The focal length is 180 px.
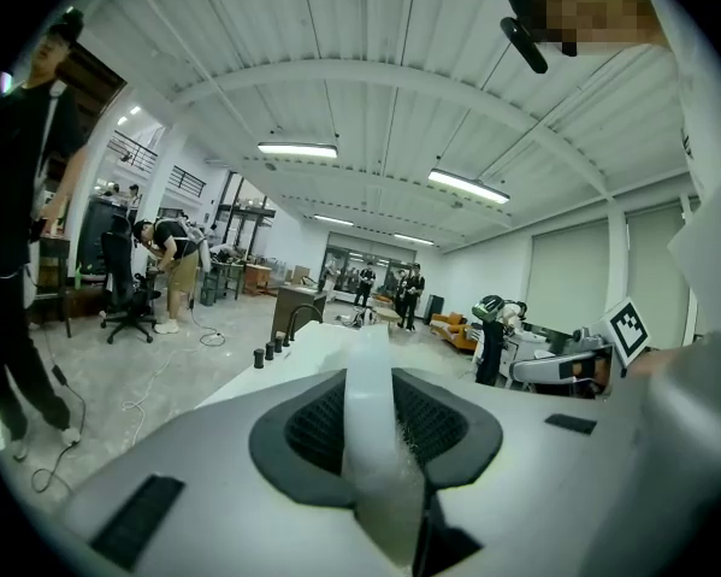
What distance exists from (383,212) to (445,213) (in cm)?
153.0

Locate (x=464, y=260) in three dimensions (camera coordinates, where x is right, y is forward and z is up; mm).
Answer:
(2966, 4740, 786)

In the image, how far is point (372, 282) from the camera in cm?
525.0

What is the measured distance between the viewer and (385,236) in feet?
16.609

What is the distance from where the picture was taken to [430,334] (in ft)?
14.068

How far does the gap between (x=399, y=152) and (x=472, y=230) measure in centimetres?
301.1

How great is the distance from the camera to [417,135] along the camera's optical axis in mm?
1695

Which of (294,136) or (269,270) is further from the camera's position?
(269,270)

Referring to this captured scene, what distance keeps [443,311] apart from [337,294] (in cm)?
327.4

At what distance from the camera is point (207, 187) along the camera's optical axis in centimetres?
441.8

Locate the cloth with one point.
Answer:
(370, 446)

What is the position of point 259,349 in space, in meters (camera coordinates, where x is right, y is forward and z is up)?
(-0.456, 0.748, -0.279)

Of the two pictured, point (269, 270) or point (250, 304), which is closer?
point (250, 304)

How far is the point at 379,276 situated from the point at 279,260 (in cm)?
291.2

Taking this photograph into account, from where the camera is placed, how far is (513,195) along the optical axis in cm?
212.3

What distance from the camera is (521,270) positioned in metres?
2.651

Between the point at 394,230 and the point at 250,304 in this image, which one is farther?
the point at 394,230

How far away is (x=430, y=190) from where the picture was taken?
8.756 feet
